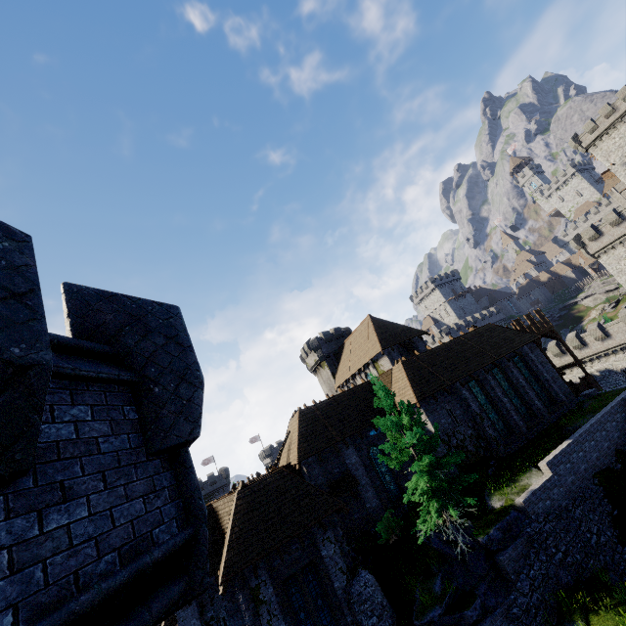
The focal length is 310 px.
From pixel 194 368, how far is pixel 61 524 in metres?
1.95

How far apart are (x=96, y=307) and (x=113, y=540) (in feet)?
8.17

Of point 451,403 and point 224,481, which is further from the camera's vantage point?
point 224,481

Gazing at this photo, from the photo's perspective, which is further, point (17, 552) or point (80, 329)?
point (80, 329)

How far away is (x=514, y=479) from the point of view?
1905 centimetres

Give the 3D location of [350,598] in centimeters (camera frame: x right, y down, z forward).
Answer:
(193, 1460, 1603)

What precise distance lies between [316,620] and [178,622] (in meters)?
7.15

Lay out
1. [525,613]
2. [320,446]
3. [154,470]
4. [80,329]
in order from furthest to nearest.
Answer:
[320,446] → [525,613] → [80,329] → [154,470]

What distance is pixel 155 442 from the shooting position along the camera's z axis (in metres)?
3.32

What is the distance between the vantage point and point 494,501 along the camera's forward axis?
17.9 meters

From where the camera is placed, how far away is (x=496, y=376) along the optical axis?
85.9ft

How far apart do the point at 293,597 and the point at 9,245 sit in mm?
20033

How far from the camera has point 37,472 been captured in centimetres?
220

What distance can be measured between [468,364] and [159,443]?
88.0 ft

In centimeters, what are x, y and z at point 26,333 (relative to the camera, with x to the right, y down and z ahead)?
(-189, 13, 207)

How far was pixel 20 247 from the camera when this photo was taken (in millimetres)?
2363

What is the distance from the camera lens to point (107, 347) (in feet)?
11.4

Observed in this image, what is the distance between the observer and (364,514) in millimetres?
21078

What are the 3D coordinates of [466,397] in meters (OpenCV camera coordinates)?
(11.64, 6.43, 23.80)

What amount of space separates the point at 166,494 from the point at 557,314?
95.6m

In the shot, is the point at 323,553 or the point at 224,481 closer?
the point at 323,553

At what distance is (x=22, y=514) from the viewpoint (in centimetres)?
200

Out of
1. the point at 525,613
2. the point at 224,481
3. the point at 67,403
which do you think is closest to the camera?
the point at 67,403
